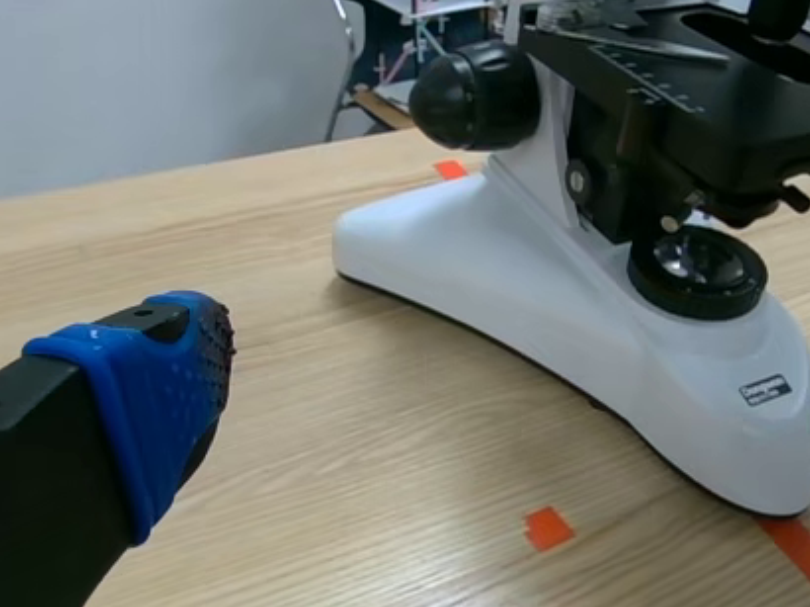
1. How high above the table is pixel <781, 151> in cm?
Relative to the table, the height of pixel <781, 151> is 18.0 centimetres.
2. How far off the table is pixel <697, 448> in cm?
Relative to the table, the height of pixel <697, 448> is 3.4 centimetres.
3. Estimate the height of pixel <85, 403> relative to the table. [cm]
Measured up from the table, pixel <85, 403> is at 22.0 centimetres.
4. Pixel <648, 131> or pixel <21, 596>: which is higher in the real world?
Of pixel <648, 131> and pixel <21, 596>, pixel <21, 596> is higher.
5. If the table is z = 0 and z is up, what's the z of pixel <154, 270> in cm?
Measured up from the table, pixel <154, 270> is at 0.0 centimetres.
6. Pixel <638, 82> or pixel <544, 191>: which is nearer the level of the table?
Of pixel <638, 82> and pixel <544, 191>, pixel <544, 191> is lower.
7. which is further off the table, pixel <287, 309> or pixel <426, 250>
Of pixel <287, 309> and pixel <426, 250>, pixel <426, 250> is higher.
